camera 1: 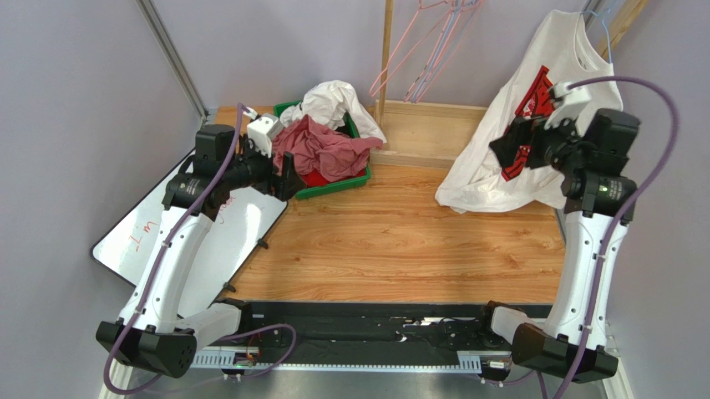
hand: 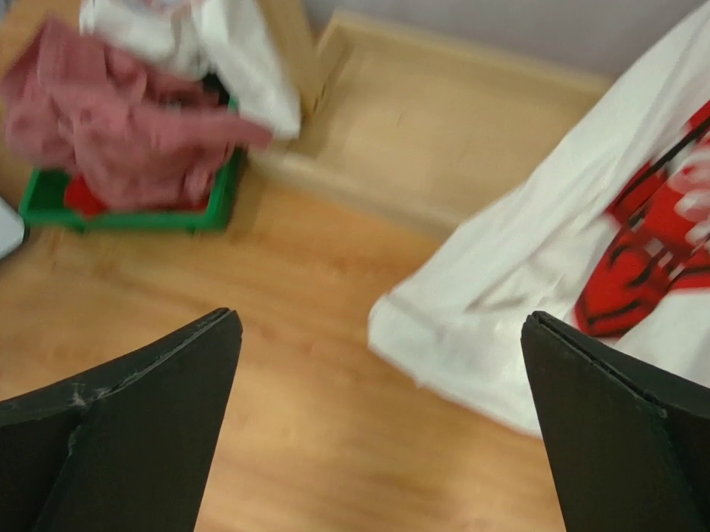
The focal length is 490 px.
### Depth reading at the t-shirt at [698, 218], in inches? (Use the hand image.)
14.2 in.

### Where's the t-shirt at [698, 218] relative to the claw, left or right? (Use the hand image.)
Right.

